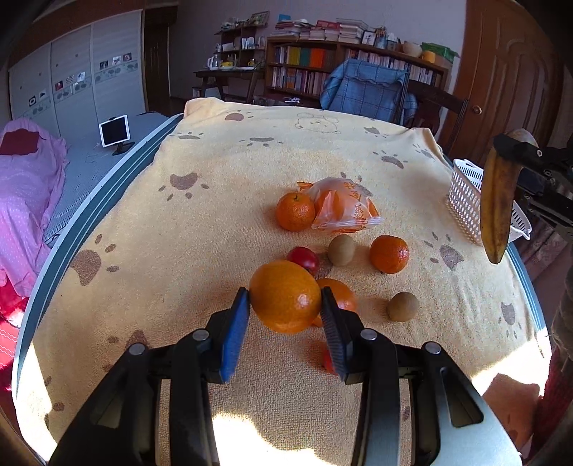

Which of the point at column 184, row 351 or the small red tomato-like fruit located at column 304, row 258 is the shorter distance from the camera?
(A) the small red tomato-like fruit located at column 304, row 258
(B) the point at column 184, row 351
B
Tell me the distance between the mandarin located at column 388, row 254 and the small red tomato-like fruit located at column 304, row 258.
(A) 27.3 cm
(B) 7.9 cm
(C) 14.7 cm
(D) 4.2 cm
B
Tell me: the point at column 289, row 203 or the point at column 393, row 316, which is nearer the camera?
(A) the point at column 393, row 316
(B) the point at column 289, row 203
A
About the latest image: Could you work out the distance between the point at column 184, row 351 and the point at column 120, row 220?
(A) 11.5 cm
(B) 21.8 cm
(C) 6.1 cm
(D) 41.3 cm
B
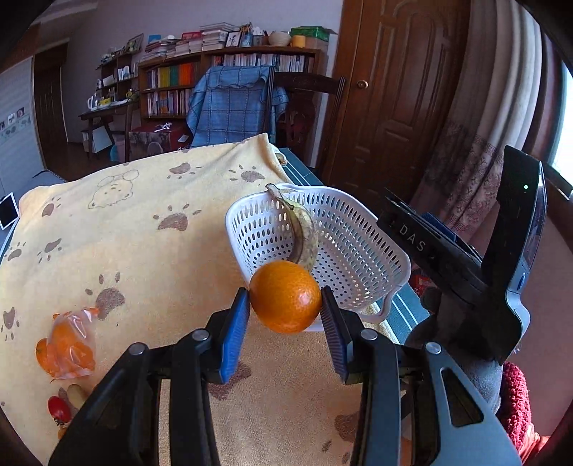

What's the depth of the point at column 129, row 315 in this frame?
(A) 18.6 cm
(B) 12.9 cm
A
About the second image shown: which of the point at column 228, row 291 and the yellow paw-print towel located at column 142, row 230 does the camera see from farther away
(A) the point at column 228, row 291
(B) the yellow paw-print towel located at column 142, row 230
B
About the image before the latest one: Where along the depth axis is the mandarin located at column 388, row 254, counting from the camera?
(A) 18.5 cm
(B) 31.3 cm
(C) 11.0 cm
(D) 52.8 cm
A
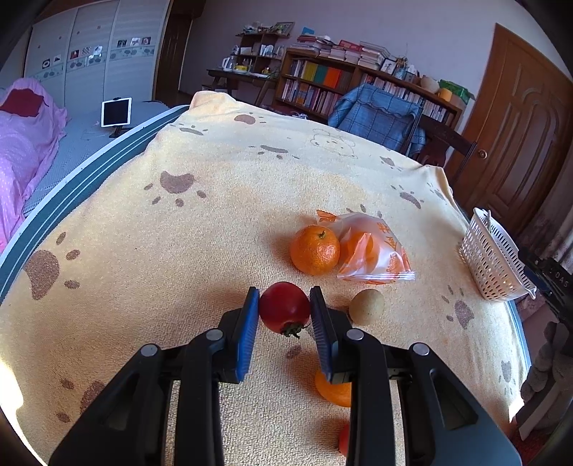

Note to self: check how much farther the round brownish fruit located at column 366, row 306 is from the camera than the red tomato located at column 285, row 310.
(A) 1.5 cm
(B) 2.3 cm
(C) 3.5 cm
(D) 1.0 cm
C
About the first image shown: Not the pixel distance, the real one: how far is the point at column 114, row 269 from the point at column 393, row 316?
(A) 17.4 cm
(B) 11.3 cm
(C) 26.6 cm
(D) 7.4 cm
C
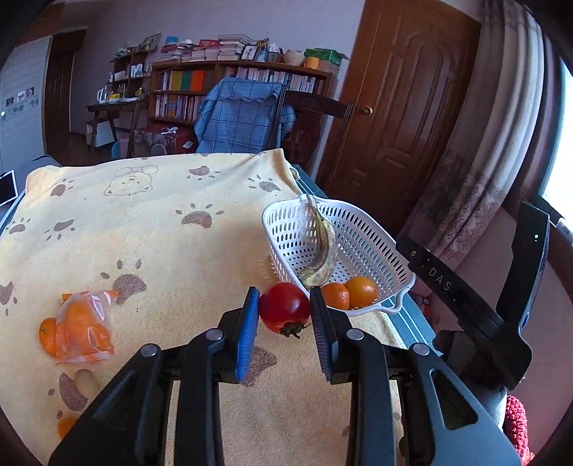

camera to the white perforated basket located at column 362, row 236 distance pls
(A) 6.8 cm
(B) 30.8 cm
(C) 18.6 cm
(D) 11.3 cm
B
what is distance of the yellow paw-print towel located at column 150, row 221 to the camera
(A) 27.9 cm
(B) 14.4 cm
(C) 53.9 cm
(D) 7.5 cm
A
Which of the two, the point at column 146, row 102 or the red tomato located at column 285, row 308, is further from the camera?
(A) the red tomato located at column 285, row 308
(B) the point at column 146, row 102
B
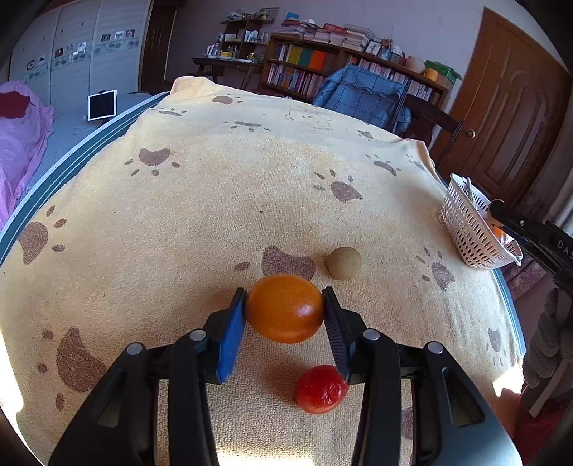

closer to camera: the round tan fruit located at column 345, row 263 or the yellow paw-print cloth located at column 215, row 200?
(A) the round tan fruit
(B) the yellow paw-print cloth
A
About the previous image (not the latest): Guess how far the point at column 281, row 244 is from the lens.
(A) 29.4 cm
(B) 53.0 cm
A
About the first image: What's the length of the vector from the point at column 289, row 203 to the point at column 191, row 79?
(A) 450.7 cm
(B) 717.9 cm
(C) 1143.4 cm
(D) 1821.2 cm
A
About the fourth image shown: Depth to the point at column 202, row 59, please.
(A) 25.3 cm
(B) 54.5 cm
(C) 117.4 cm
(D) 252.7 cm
C
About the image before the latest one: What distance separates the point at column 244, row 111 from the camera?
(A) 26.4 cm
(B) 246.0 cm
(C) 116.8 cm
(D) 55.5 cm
C
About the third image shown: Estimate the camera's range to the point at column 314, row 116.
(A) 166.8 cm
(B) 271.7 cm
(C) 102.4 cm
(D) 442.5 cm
A
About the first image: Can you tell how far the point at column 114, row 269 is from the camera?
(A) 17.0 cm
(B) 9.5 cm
A
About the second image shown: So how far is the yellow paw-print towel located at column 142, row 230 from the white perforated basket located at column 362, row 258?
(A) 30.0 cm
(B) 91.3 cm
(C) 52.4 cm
A
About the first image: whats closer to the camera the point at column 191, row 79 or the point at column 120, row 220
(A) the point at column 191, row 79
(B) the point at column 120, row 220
B
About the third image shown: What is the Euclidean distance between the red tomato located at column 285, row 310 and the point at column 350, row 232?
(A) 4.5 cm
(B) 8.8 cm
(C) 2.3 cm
B
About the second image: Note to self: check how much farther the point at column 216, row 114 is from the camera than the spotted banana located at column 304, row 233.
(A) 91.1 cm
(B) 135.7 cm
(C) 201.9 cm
A
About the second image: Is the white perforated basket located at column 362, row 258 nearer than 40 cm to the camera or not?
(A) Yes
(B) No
A
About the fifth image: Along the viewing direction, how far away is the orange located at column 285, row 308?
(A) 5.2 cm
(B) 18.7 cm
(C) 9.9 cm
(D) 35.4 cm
C
